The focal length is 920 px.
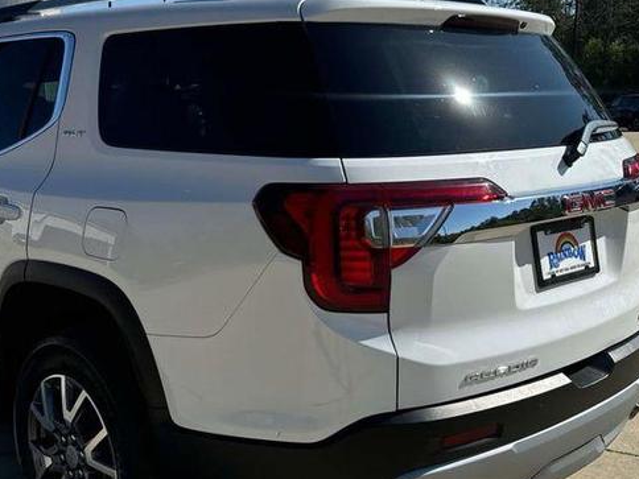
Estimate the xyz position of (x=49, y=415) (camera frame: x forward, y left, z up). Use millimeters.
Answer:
(3082, 926, -602)

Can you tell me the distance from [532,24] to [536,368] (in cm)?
124

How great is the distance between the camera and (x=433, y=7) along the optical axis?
8.97 feet

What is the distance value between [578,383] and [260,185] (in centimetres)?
115

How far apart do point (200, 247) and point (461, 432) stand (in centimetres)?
85

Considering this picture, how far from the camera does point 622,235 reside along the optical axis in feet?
10.4

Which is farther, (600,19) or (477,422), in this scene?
(600,19)

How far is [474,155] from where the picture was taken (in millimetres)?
2586

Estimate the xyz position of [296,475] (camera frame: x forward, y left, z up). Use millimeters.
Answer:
(2431, 62, -627)

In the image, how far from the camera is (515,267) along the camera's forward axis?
8.60ft

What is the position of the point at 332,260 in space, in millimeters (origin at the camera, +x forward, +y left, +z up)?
(2329, -30, -54)

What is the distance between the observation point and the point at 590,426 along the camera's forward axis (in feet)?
9.45

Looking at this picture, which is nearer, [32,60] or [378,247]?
[378,247]

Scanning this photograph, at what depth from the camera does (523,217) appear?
262 centimetres

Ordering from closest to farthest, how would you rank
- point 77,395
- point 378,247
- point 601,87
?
1. point 378,247
2. point 77,395
3. point 601,87

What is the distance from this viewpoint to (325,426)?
238 centimetres

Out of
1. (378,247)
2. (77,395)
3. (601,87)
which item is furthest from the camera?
(601,87)

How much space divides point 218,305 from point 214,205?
0.27 metres

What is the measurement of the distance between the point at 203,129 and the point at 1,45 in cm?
138

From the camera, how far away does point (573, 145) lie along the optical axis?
9.51ft

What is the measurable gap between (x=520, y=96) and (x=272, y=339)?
3.77ft

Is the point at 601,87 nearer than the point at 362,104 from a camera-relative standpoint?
No

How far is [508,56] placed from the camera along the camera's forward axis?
3028 mm
